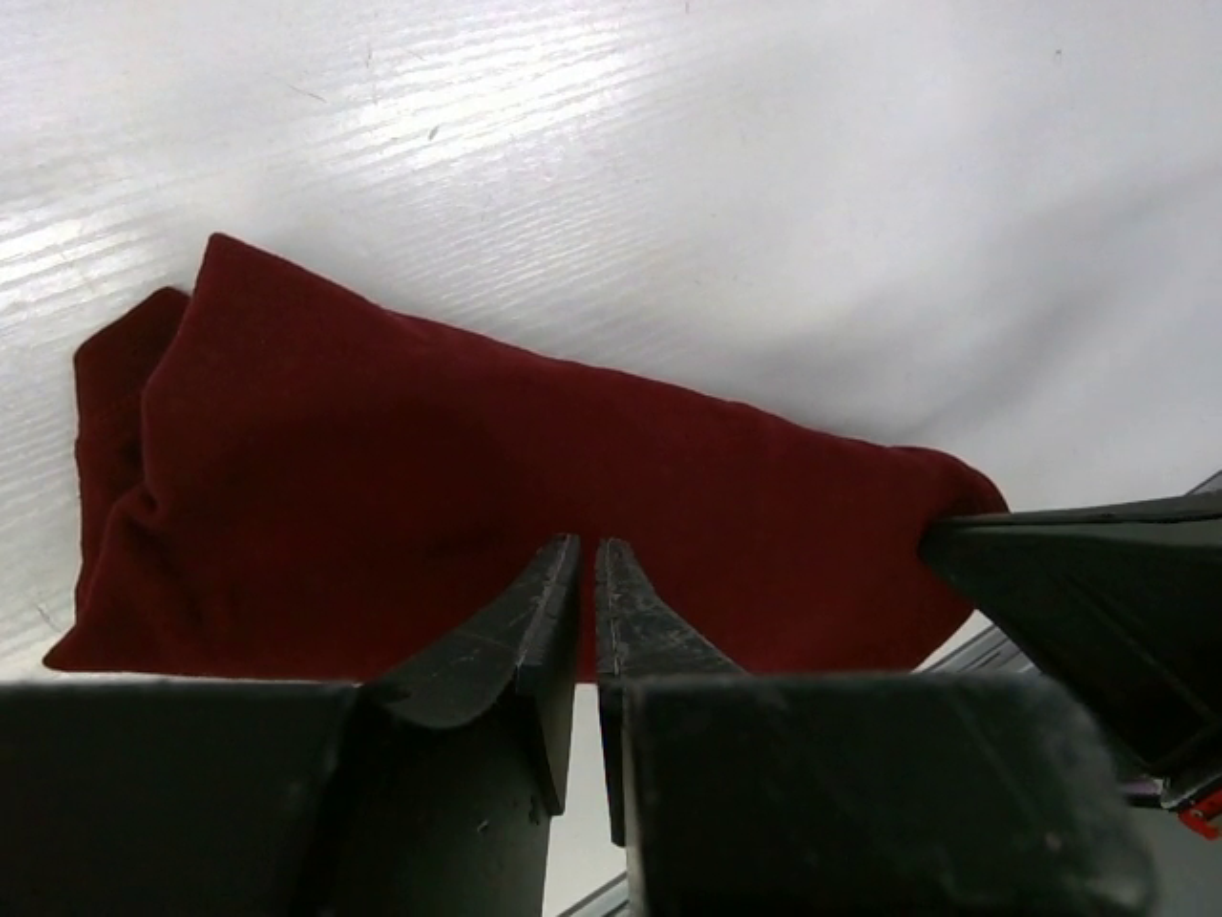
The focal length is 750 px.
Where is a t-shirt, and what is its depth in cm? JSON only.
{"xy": [478, 459], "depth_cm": 18.8}
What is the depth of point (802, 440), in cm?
22.6
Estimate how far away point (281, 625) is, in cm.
17.7
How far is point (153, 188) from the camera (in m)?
0.17
